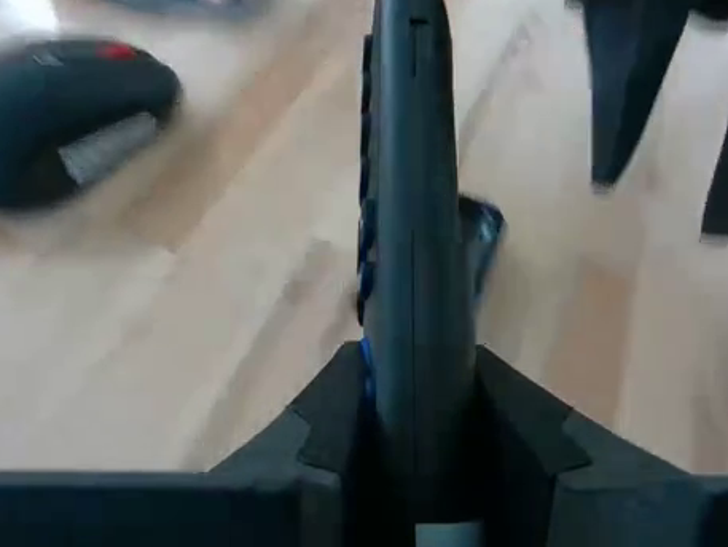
### What's the distance to the spot at pixel (419, 209) from the camera position in inches? Return JSON.
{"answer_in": 3.4}

### What depth does the camera see the remote at (414, 227) at in inches? Return JSON.
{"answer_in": 3.3}

### What's the 3D distance the spot at pixel (681, 528) to the remote at (414, 227) in inches? Return JSON.
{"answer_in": 2.1}

### Where along the depth axis is the spot at pixel (571, 123), counting from the camera in inches? Return JSON.
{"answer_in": 11.0}

